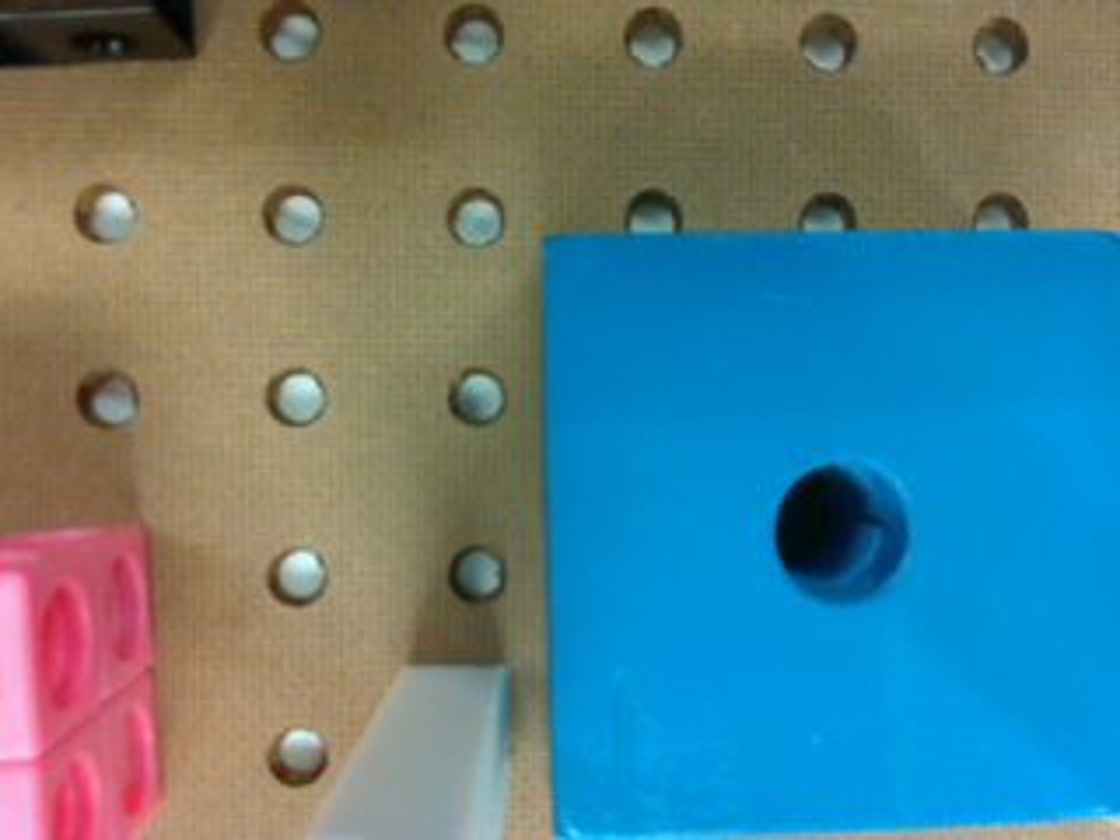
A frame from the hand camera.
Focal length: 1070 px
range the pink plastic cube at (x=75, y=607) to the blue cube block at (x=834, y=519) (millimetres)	93
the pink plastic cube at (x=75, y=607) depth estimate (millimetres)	122
